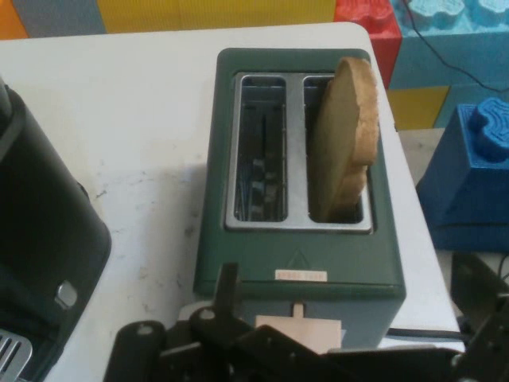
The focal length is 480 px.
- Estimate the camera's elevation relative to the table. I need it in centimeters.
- The camera is at 42.6 cm.
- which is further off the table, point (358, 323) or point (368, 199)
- It's point (368, 199).
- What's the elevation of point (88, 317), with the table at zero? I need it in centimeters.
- It's 0.0 cm up.
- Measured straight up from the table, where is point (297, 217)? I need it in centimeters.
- Its height is 16.1 cm.
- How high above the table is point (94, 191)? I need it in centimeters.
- It's 0.0 cm up.
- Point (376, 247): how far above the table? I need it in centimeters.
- It's 16.1 cm up.
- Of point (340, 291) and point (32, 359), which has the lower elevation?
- It's point (32, 359).
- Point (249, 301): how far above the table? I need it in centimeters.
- It's 15.2 cm up.
